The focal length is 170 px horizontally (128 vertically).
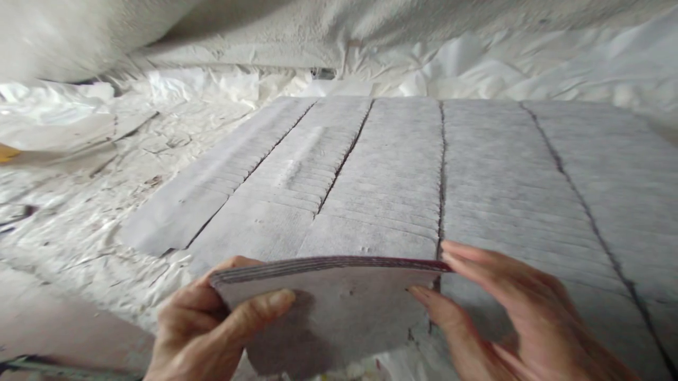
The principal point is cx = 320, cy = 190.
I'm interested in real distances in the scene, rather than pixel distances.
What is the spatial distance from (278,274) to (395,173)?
0.257 meters

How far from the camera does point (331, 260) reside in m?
0.112

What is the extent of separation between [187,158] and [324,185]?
400 millimetres

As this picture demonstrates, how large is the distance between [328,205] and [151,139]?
0.656 metres

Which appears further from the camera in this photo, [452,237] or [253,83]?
[253,83]

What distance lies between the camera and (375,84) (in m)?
0.521

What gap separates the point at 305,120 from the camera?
435mm

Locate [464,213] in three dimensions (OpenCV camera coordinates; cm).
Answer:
(19.6, 4.1, 23.1)

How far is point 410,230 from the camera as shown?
22.3cm

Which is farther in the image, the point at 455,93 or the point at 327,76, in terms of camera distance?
the point at 327,76

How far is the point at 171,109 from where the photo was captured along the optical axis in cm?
67.7

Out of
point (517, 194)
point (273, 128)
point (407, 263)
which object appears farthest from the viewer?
point (273, 128)

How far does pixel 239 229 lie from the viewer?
254 mm

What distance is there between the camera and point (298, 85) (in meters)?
0.599

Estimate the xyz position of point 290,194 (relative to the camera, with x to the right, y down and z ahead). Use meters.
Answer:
(-0.050, 0.008, 0.280)

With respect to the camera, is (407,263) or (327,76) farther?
(327,76)

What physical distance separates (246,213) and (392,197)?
0.751ft

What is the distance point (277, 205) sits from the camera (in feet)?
0.884

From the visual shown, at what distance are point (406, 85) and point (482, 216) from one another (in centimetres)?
52.0

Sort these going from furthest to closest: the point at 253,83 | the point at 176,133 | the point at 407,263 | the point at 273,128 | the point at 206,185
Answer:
the point at 253,83
the point at 176,133
the point at 273,128
the point at 206,185
the point at 407,263

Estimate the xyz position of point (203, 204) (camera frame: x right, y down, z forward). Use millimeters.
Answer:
(-204, 31, 296)

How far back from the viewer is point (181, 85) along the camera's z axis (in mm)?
716

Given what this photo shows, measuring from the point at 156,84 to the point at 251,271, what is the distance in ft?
3.899
